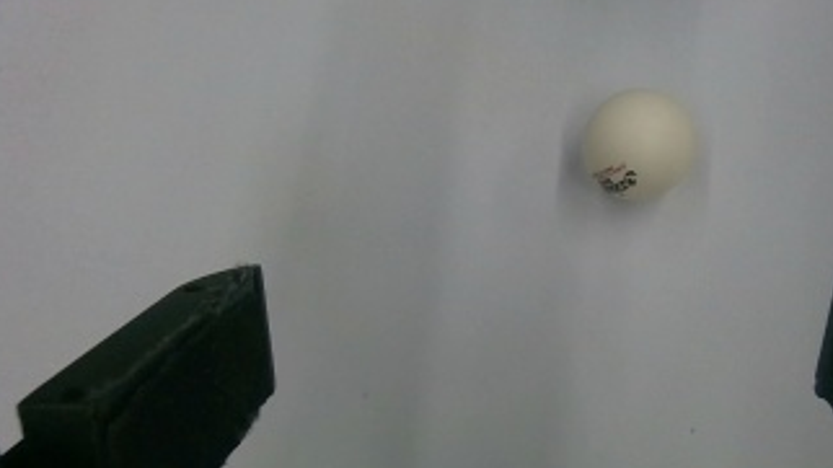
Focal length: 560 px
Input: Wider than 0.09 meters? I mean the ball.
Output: no
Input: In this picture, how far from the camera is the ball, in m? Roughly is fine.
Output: around 0.19 meters
